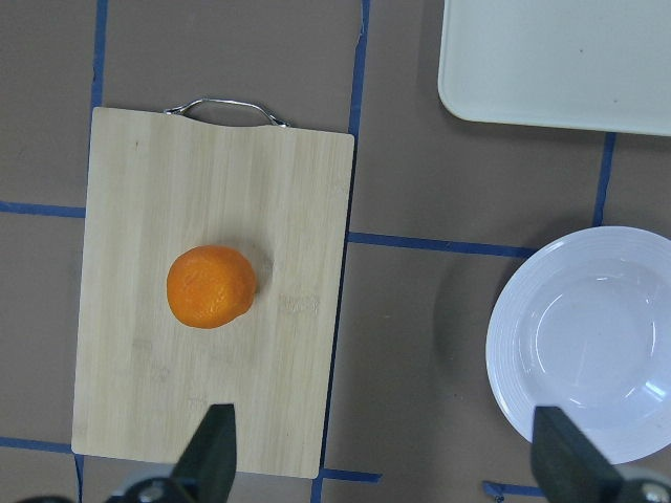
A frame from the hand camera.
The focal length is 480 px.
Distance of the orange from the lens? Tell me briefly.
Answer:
I'd say 40.6 cm.
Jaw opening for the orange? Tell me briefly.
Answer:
About 7.7 cm, judging by the image.
